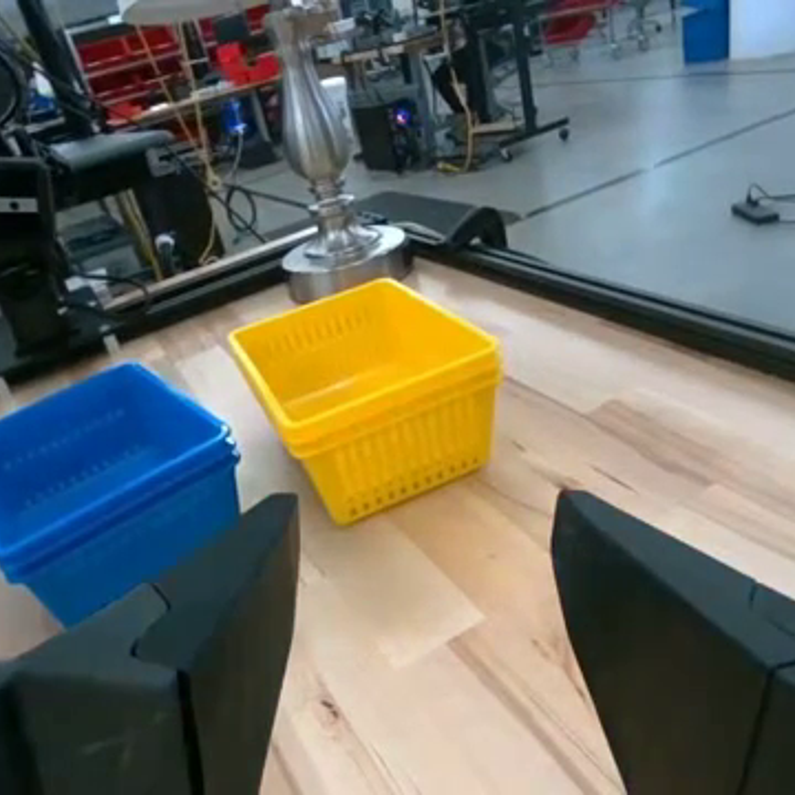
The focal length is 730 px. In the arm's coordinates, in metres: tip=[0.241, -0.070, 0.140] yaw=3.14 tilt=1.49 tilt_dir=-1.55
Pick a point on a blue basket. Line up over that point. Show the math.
Blue basket: at (80, 467)
Where the gripper would land: below the image
Gap right in the image ≈ -0.215 m
Gap up in the image ≈ 0.296 m
Image right, in the arm's axes = (cos(yaw), sin(yaw)) = (cos(3.14), sin(3.14)) = (-1.000, 0.002)
Image up, in the arm's axes = (-sin(yaw), cos(yaw)) = (-0.002, -1.000)
Move = gap right × image right + gap up × image up = -0.215 × (-1.000, 0.002) + 0.296 × (-0.002, -1.000) = (0.214, -0.296) m
Goal = tip + move = (0.241, -0.070) + (0.214, -0.296) = (0.455, -0.366) m
Distance to move = √(0.214² + (-0.296)²) = 0.365 m
Lined up already (within 0.02 m)? 0.365 ≥ 0.02, so no
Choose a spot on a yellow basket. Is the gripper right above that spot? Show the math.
Yellow basket: at (369, 367)
Where the gripper would land: below the image
Gap right in the image ≈ -0.033 m
Gap up in the image ≈ 0.363 m
Image right, in the arm's axes = (cos(yaw), sin(yaw)) = (cos(3.14), sin(3.14)) = (-1.000, 0.002)
Image up, in the arm's axes = (-sin(yaw), cos(yaw)) = (-0.002, -1.000)
Move = gap right × image right + gap up × image up = -0.033 × (-1.000, 0.002) + 0.363 × (-0.002, -1.000) = (0.032, -0.363) m
Goal = tip + move = (0.241, -0.070) + (0.032, -0.363) = (0.273, -0.433) m
Distance to move = √(0.032² + (-0.363)²) = 0.364 m
Lined up (within 0.02 m)? 0.364 ≥ 0.02, so no
